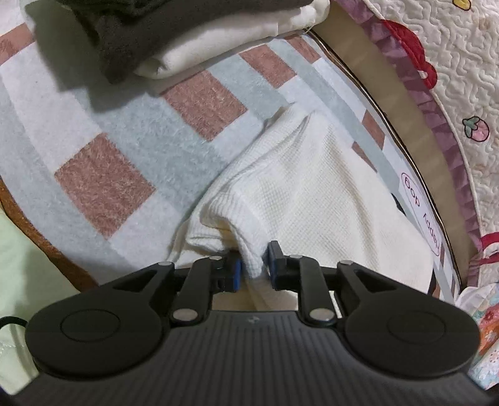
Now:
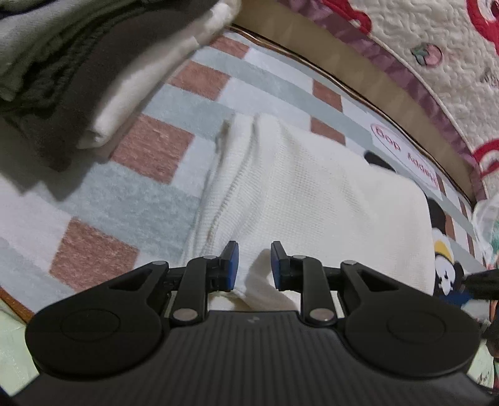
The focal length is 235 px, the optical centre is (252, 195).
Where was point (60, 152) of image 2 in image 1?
[124, 63]
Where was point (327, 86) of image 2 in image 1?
[376, 121]
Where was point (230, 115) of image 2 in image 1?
[287, 104]
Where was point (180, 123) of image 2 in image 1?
[238, 93]
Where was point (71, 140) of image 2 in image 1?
[139, 57]
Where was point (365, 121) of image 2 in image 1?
[398, 167]
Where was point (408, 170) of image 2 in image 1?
[419, 227]
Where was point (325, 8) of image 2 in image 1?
[401, 50]
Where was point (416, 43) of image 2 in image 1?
[470, 114]
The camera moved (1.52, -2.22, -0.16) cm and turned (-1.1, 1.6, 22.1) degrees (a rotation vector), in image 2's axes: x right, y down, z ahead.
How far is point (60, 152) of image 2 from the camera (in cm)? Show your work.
Same point in image 1: (124, 63)
Lens distortion: too large to triangulate
Depth ≈ 11.9 cm
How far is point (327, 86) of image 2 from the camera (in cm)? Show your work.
Same point in image 1: (376, 121)
Lens distortion: too large to triangulate
Depth ≈ 42.2 cm
